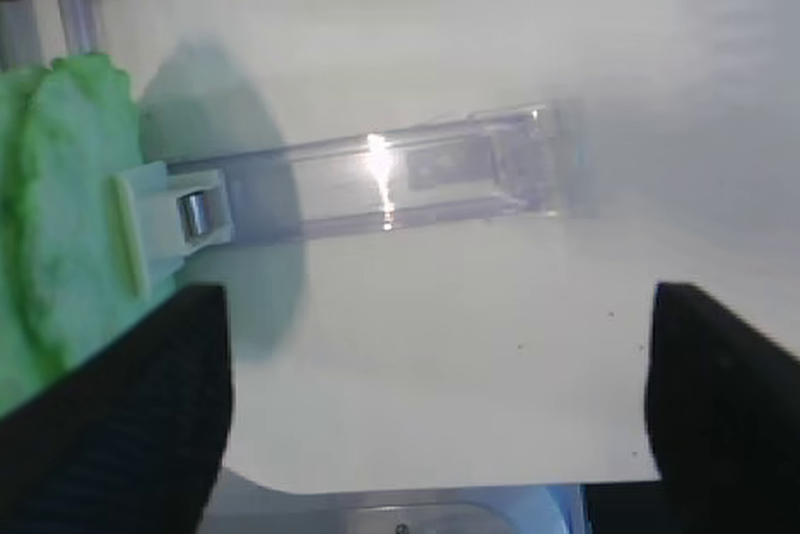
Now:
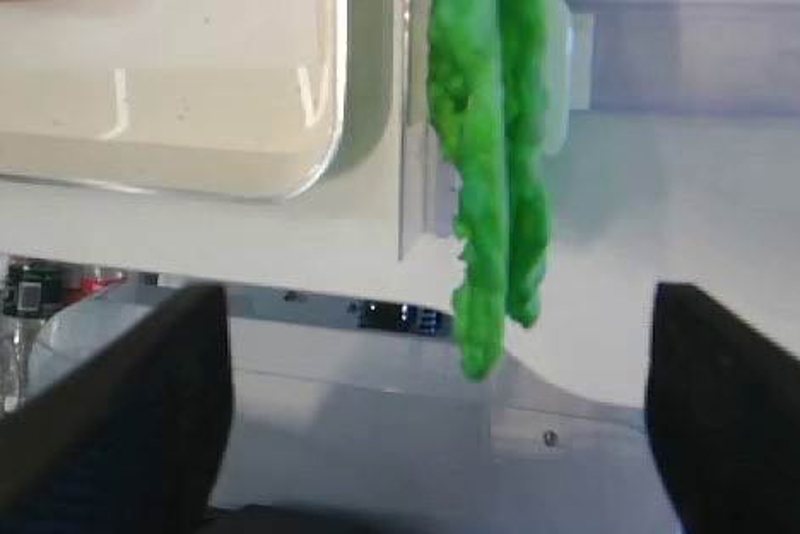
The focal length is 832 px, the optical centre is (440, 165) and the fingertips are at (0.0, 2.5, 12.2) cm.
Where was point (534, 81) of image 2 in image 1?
[28, 264]
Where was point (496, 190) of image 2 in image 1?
out of view
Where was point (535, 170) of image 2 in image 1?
[52, 332]
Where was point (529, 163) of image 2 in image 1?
[41, 329]
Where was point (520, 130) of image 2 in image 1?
[27, 305]
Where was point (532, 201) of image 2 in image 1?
[57, 355]
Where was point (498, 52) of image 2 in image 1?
out of view
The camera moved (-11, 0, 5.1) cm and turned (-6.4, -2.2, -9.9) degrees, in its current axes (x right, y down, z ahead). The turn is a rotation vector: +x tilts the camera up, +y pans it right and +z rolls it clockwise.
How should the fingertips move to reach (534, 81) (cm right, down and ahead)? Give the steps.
Same point in image 1: (28, 264)
Lens distortion: small
Corrected for the turn = (28, 264) rotated by (6.4, 2.2, 9.9) degrees = (65, 102)
Parallax in x = 65 - 534 = -469 px
Pixels from centre = 65 - 440 = -375 px
Depth = (focal length * move right - pixels from centre * move ahead) / parallax = (832 * (-11) - (-375) * 5.1) / (-469) = (-9152 - (-1912.5)) / (-469) = -7239.5 / (-469) = 15.4 cm
Right of the camera = (x - centre x) * depth / focal length = (534 - 440) * 15.4 / 832 = 1.7 cm
Down from the camera = (y - centre y) * depth / focal length = (81 - 165) * 15.4 / 832 = -1.6 cm
From the fingertips = (right, down, depth) - fingertips = (1.7, -1.6, 15.4) - (0.0, 2.5, 12.2) = (1.7, -4.1, 3.2) cm
Between the fingers? no
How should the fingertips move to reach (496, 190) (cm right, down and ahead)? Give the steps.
Same point in image 1: out of view, so can't triangulate
Depth by eye ~ 14.2 cm
Right of the camera = (x - centre x) * depth / focal length = (496 - 440) * 14.2 / 832 = 1.0 cm
Down from the camera = (y - centre y) * depth / focal length = (190 - 165) * 14.2 / 832 = 0.4 cm
From the fingertips = (right, down, depth) - fingertips = (1.0, 0.4, 14.2) - (0.0, 2.5, 12.2) = (1.0, -2.1, 2.0) cm
Between the fingers? no
